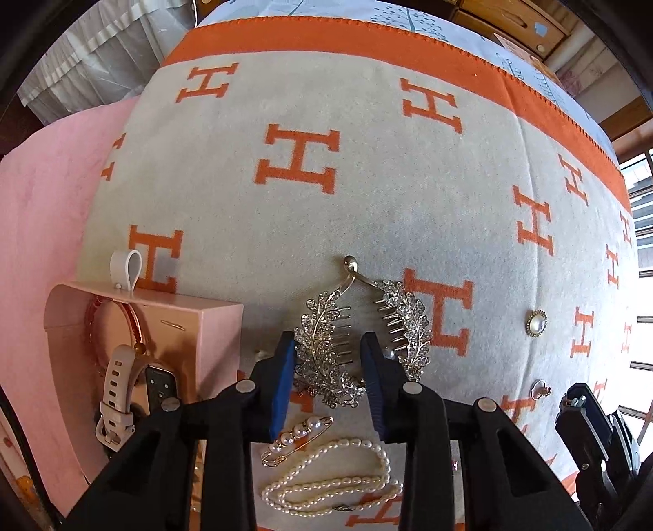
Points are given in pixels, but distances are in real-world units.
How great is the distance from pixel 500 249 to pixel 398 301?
0.081 m

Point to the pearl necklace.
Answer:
(330, 478)

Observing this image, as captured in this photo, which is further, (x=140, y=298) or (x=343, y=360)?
(x=343, y=360)

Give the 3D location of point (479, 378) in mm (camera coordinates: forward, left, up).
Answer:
(127, -96, -63)

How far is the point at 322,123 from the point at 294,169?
38mm

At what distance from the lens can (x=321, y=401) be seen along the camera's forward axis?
12.5 cm

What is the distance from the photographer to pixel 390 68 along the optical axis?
0.140 metres

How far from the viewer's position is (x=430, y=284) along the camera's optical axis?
0.130 metres

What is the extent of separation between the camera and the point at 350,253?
130mm

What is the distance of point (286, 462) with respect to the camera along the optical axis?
0.122 metres

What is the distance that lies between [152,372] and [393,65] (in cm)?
27.2

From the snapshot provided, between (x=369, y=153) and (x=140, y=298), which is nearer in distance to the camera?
(x=140, y=298)

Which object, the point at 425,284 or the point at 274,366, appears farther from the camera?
the point at 425,284

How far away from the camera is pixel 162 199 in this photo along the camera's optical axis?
130mm

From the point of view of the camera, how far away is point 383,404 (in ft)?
0.235

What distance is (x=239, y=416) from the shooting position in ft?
0.208

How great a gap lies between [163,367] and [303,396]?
82 mm

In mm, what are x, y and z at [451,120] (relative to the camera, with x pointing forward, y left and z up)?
(138, -91, 112)

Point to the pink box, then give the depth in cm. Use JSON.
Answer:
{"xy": [163, 326], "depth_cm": 12.4}
